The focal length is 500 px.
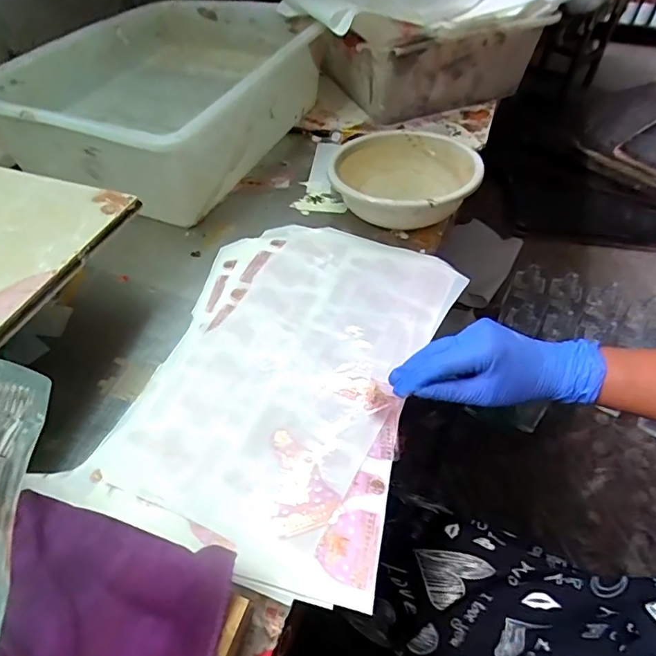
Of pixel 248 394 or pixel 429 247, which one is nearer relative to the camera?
pixel 248 394

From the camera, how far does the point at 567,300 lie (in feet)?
3.59

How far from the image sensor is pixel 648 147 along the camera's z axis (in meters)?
1.82

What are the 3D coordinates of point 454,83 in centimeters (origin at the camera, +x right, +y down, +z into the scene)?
(20.7, -40.2, 82.9)

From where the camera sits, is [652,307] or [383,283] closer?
[383,283]

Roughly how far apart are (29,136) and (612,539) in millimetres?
1094

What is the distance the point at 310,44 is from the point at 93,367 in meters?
0.58

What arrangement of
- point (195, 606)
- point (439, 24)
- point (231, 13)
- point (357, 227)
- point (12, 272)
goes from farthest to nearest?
point (231, 13), point (439, 24), point (357, 227), point (12, 272), point (195, 606)

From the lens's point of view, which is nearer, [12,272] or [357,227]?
[12,272]

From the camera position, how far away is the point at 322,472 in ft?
1.41

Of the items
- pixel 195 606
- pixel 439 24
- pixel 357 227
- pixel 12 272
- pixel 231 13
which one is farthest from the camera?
pixel 231 13

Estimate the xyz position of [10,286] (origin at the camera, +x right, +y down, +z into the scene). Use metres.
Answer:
(-0.270, -0.035, 0.413)

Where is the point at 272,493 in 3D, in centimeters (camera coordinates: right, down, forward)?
(-4.6, 13.7, 41.5)

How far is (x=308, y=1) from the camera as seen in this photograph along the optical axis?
0.78 metres

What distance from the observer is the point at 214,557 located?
0.34 meters

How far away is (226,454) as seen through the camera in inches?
17.48

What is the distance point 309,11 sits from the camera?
2.532ft

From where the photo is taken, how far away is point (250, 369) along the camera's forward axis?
1.639ft

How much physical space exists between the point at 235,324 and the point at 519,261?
1263 mm

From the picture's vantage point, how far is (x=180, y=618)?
0.32 m

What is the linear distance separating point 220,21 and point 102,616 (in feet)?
3.00

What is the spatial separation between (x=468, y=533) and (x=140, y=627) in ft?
1.07

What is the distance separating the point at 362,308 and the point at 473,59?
1.841ft
